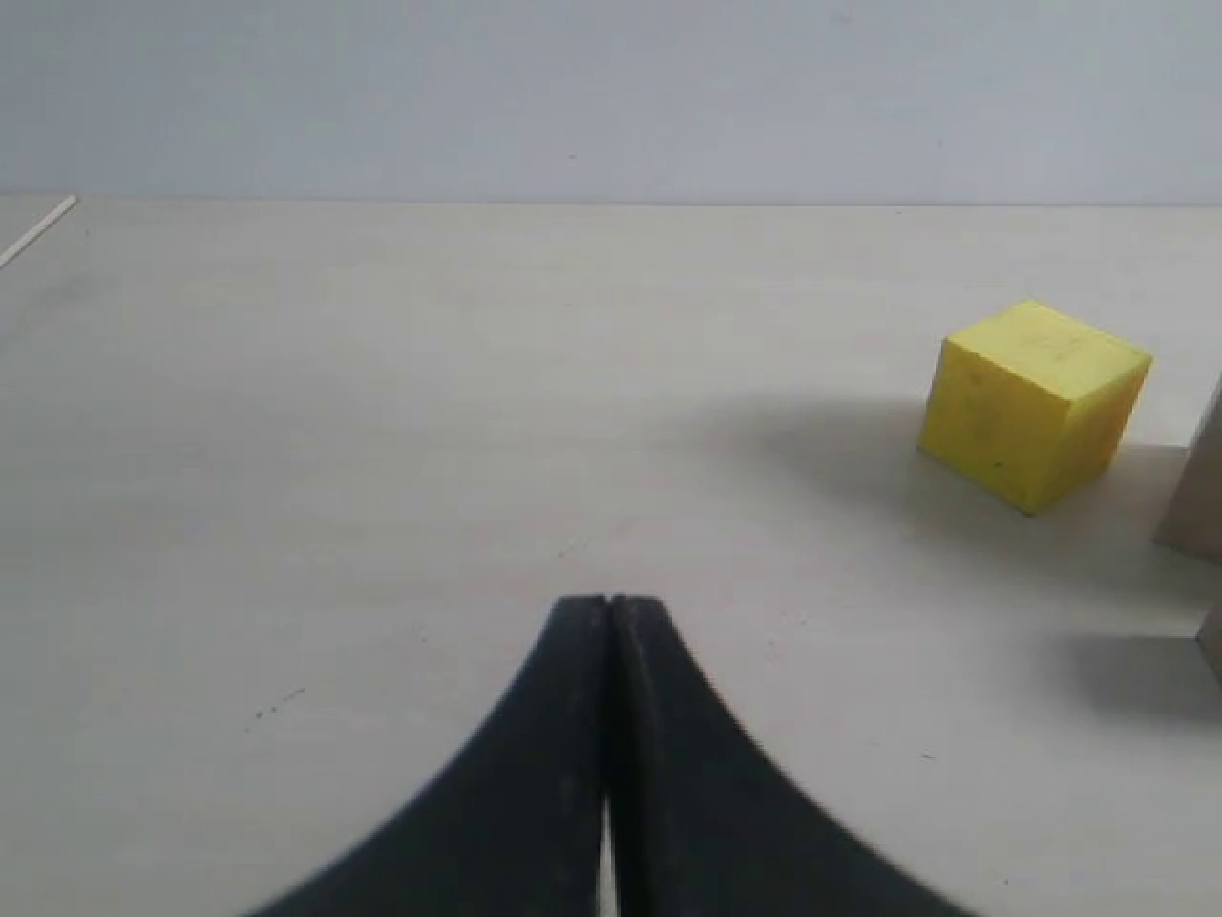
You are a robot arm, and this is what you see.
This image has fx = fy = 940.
Question: Pulling the yellow cube near 1033,396 toward the side edge of the photo it's farthest from: left or right?
Answer: left

Question: Would someone who claims the smallest bare wood cube near 1190,526 lies left of the image centre be mistaken?
Answer: yes

Question: Suppose the left side of the image were blacked out. Would the smallest bare wood cube near 1190,526 be hidden?
Answer: no

Question: To drag the yellow cube near 1033,396 toward the middle of the image, which side of it do you hold, right or left?
Answer: left

